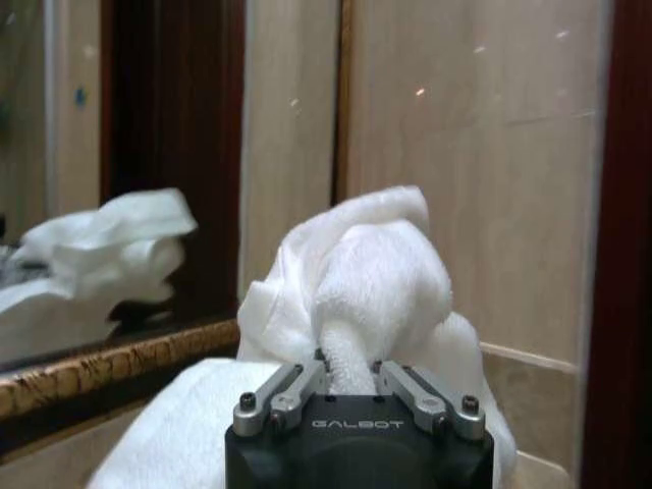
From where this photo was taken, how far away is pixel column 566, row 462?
~0.50 m
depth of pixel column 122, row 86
~1.24 m
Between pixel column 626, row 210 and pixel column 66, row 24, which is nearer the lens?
Pixel column 626, row 210
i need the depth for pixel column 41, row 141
~1.47 m
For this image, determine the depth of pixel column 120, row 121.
~1.24 m
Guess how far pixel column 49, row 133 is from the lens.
~1.46 m
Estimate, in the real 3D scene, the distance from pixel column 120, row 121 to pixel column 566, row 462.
~1.49 m
